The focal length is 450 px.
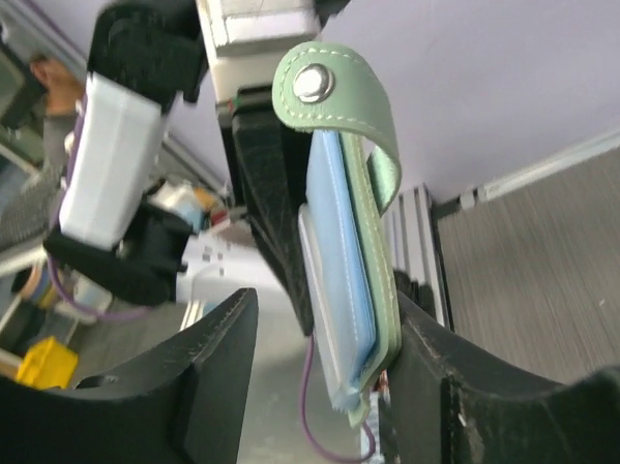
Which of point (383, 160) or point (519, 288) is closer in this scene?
point (383, 160)

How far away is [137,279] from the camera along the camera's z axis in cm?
43.5

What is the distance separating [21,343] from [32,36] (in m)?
3.387

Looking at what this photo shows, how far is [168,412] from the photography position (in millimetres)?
64

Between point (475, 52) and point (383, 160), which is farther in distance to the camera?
point (475, 52)

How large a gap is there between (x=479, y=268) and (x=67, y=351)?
334.8 centimetres

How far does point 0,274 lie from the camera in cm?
76.9

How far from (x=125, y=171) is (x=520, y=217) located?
1.639ft

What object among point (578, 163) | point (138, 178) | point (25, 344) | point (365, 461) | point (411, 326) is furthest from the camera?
point (25, 344)

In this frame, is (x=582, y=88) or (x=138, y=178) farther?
(x=582, y=88)

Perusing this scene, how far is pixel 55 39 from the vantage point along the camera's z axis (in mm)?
621

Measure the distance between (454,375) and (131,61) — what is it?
0.933 ft

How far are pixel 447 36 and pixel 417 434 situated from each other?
1.992ft

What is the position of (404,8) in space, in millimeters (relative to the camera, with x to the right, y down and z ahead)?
(121, -286, 571)

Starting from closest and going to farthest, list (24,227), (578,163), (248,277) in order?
(248,277) → (578,163) → (24,227)

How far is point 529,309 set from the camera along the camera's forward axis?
1.688 feet

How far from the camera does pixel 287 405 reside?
0.656 metres

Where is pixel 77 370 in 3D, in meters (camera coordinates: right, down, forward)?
(-1.623, 0.969, 3.142)

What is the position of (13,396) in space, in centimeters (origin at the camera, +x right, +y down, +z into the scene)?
(-2.5, 1.4, 3.8)

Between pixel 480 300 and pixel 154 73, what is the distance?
46.0 cm

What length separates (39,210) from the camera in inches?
27.38

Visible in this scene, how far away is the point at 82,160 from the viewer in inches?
13.94

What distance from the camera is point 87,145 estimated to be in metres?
0.343
